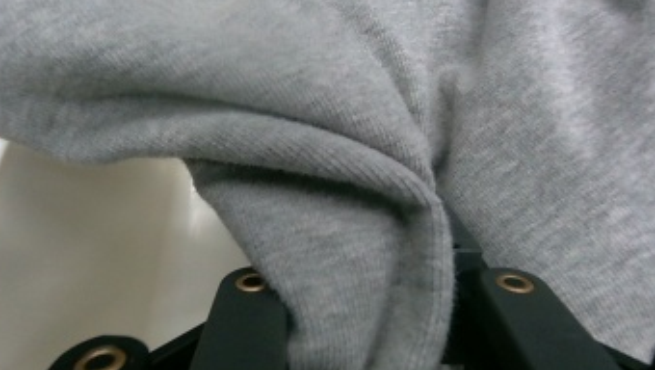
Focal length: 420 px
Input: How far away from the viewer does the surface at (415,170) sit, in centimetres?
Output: ~7.7 centimetres
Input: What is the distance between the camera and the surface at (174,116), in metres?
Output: ~0.073 metres
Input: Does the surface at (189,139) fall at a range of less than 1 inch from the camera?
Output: nope
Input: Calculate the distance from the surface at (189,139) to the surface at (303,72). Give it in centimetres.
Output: ~2.3 centimetres
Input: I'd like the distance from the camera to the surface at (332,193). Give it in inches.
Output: ~3.0 inches
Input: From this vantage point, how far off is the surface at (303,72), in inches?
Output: ~2.9 inches
